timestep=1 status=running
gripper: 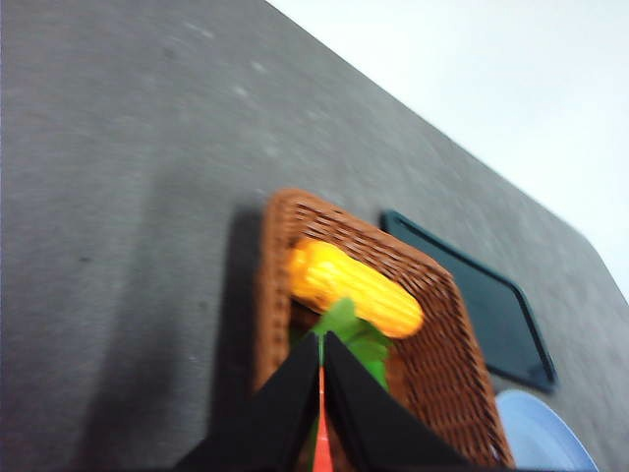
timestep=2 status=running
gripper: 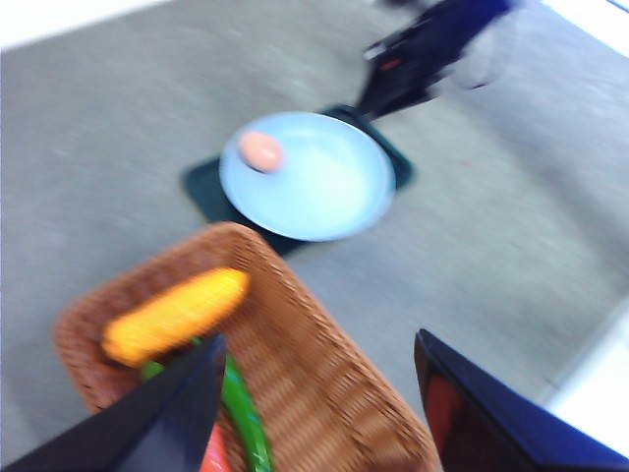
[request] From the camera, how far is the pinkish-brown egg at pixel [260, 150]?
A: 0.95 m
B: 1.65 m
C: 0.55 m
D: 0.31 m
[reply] C: 0.55 m
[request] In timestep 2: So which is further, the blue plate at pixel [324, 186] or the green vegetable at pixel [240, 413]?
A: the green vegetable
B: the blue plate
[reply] B: the blue plate
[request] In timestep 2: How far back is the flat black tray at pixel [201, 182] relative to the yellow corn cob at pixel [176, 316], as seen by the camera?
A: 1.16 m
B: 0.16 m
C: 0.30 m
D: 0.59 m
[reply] B: 0.16 m
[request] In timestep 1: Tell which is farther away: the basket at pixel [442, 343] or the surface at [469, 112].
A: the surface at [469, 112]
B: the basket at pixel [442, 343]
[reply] A: the surface at [469, 112]
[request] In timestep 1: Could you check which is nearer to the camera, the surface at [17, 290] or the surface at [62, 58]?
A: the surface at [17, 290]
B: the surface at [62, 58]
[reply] A: the surface at [17, 290]
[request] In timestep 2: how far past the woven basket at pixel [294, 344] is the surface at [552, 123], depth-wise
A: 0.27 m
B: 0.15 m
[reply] A: 0.27 m
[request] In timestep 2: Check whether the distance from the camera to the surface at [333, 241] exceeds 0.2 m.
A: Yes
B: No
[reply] A: Yes
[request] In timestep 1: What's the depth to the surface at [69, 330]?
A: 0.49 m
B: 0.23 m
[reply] B: 0.23 m
